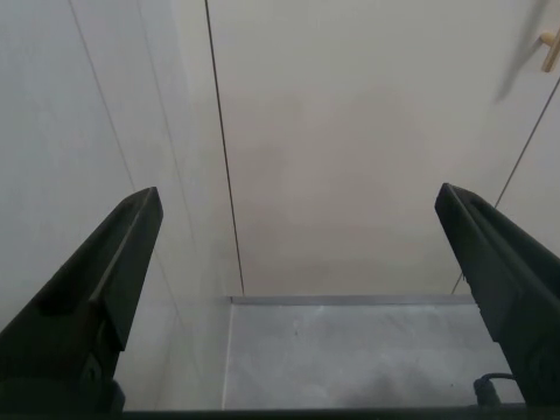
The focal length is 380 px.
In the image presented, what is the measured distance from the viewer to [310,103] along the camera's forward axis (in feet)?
1.436

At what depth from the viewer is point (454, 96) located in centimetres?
44.1

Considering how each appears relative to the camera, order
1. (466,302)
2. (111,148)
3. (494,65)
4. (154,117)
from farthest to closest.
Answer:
(466,302), (494,65), (154,117), (111,148)

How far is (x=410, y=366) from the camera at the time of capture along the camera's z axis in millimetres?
725

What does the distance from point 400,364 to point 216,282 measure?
398 millimetres

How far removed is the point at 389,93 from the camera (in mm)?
435

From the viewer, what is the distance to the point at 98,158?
0.678 feet

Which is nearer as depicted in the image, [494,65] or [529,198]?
[494,65]

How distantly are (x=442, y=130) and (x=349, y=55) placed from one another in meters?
0.159

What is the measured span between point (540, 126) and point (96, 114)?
50.7 centimetres

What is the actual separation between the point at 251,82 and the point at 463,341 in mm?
663

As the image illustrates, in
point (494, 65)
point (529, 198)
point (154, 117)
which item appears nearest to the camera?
point (154, 117)

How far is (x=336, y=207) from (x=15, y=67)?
0.449 metres

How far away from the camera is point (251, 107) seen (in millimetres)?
438

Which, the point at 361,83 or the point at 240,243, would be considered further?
the point at 240,243

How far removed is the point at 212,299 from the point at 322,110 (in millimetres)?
320

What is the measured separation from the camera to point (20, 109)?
0.484ft

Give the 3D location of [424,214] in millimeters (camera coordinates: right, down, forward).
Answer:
(215, 6, 572)

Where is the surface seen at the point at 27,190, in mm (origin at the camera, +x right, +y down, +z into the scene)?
(-104, -8, 154)

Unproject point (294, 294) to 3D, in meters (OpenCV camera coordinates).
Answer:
(0.026, 0.154, 0.694)

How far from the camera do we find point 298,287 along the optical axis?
677 millimetres

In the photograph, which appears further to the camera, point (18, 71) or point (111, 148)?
point (111, 148)

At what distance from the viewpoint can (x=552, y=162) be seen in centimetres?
51.5
